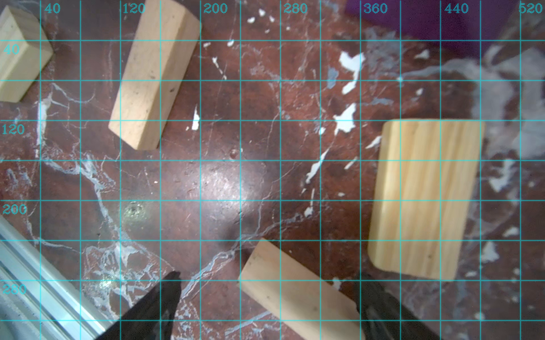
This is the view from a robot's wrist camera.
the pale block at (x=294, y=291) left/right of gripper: right
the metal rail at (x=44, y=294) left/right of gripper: left
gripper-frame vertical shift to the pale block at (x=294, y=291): down by 0.9cm
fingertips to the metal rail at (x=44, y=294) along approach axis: 5.5cm
